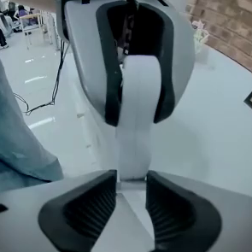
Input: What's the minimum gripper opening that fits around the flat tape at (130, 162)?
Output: The true width of the flat tape at (130, 162) is 0.023 metres.
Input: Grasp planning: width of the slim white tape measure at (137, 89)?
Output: Measured across, the slim white tape measure at (137, 89) comes to 0.023 metres.
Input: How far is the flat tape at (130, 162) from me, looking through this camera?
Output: By my estimate, the flat tape at (130, 162) is 0.083 metres from the camera.
